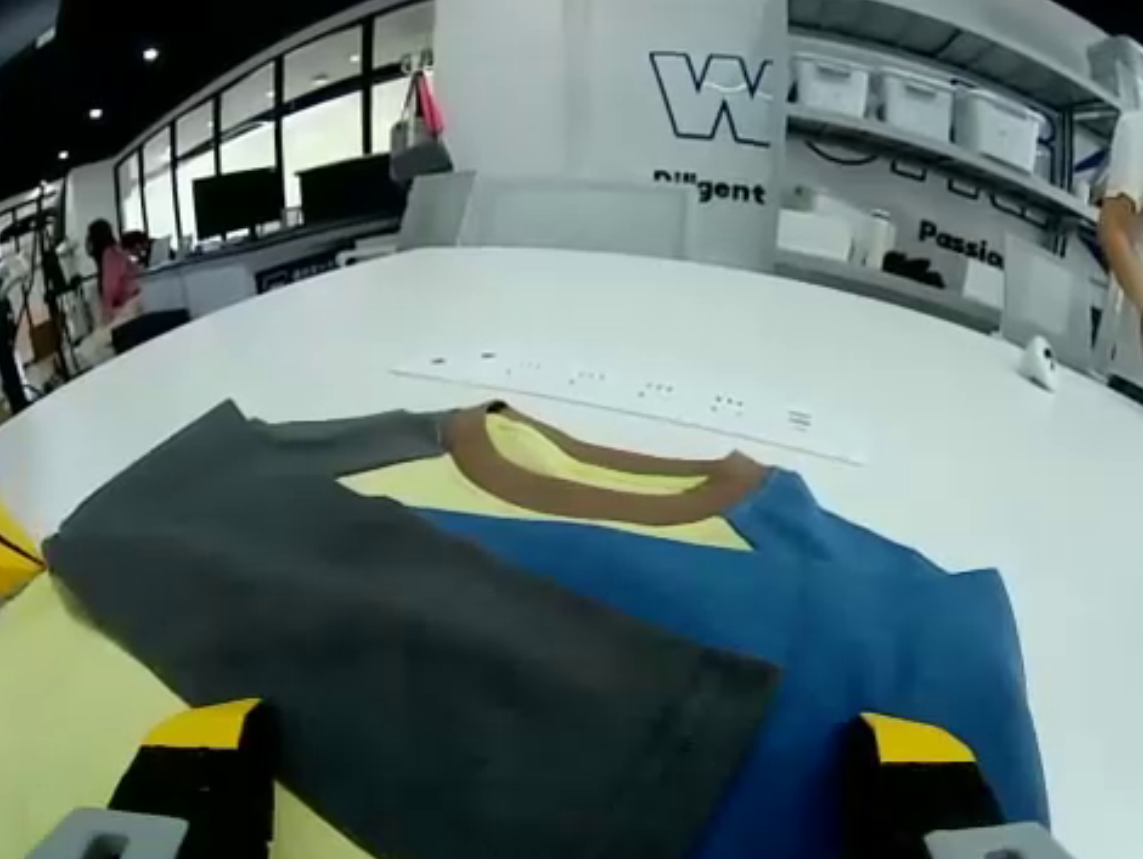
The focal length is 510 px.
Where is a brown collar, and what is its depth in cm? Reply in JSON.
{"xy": [733, 478], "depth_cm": 19.8}
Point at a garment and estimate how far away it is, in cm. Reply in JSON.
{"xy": [528, 750], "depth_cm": 10.5}
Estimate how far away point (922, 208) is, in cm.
162.6
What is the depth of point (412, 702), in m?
0.12
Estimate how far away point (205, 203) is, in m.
1.91
